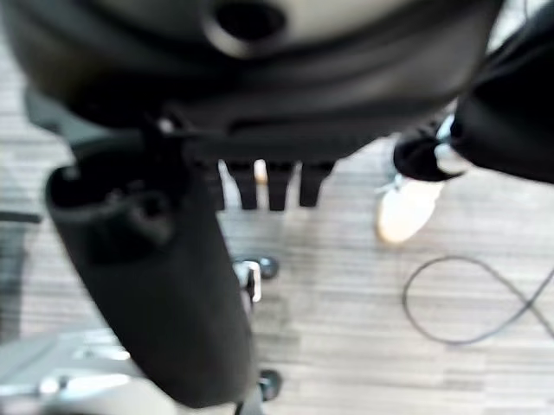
Query: From where the camera stands, is the spot at [272, 274] or the spot at [138, 335] closer?
Result: spot at [138, 335]
Query: the depth at the spot at [219, 360] in cm? Leave out the unit.
Result: 8.1
Query: How far is the spot at [42, 121] from me, looking through this camera in cm? Leave out the unit.
Result: 5.3
Query: What's the range from the camera to the spot at [345, 206] in cm? Leave out the unit.
Result: 62.6
